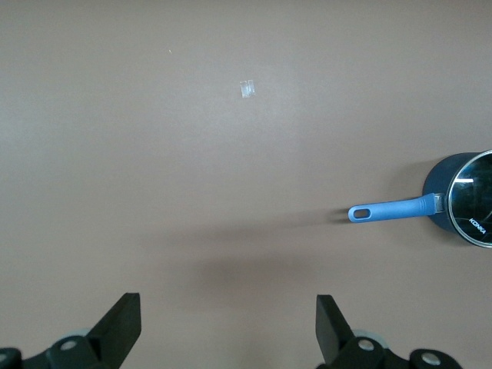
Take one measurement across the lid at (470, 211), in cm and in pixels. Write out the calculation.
Actual size ~ 13.8 cm
Opposite edges: (470, 161), (470, 241)
Apparent size = 241 - 161 = 80 px
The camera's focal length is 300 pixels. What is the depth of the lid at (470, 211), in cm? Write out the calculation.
Distance from the camera = focal length * actual size / apparent size = 300 * 13.8 / 80 = 51.8 cm
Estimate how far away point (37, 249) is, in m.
0.594
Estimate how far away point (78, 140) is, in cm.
57.2
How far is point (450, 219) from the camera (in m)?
0.504
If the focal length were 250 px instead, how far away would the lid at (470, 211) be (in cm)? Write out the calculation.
Distance from the camera = focal length * actual size / apparent size = 250 * 13.8 / 80 = 43.1 cm
